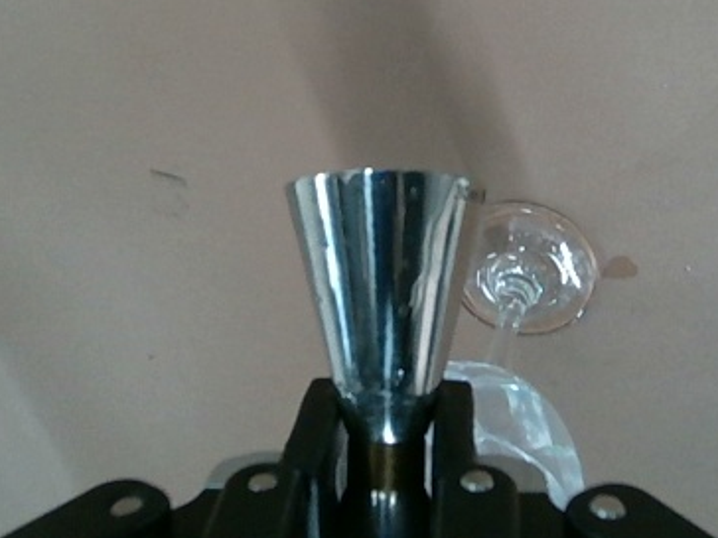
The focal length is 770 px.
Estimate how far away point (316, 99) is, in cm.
34.8
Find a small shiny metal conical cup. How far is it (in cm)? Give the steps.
Position in the image: (383, 235)
Endpoints: (378, 169), (432, 391)
Size in pixels = √((432 − 378)² + (391 − 169)²) = 228 px
Actual size ≈ 4.3 cm
Distance from the camera = focal length × actual size ÷ size in pixels = 770 × 4.3 ÷ 228 = 14.5 cm
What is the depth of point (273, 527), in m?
0.105
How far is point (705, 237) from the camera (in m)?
0.328
